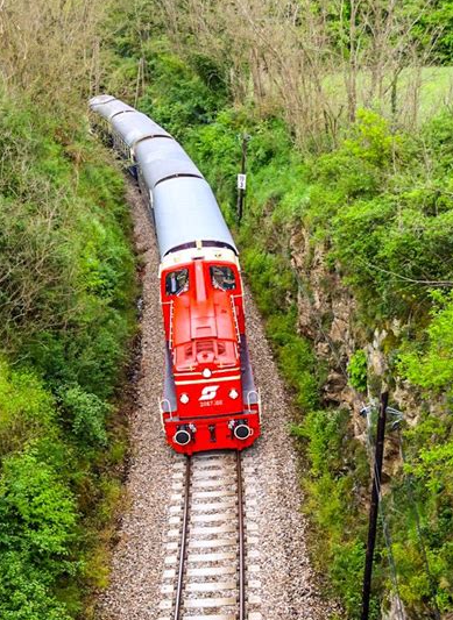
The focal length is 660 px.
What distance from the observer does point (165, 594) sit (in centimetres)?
1362

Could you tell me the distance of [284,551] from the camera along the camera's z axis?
14.4m

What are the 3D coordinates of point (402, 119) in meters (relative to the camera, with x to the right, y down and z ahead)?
(5.04, -5.48, 19.19)

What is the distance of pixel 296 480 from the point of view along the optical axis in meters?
16.2

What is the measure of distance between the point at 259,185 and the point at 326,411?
40.5 ft

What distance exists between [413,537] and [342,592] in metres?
2.85

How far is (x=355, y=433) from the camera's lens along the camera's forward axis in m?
15.5

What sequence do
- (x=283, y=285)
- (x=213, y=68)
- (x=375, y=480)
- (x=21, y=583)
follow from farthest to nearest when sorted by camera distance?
(x=213, y=68) > (x=283, y=285) > (x=21, y=583) > (x=375, y=480)

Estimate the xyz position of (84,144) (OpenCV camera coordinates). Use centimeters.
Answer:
(-606, -705, 2821)

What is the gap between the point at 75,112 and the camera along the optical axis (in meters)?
27.5

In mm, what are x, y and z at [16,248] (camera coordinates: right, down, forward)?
(-5405, -1592, 17015)

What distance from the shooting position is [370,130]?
1656 centimetres

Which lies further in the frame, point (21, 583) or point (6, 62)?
point (6, 62)

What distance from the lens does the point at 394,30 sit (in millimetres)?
20403

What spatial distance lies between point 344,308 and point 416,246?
4318 mm

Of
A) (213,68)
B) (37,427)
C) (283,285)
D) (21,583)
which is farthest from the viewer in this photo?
(213,68)

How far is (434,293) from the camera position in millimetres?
11012

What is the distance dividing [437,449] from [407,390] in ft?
10.6

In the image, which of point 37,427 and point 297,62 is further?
point 297,62

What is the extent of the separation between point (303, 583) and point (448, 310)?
6.63m

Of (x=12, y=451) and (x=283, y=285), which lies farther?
(x=283, y=285)

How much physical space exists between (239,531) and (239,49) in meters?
23.7

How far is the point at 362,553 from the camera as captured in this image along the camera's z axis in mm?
13321
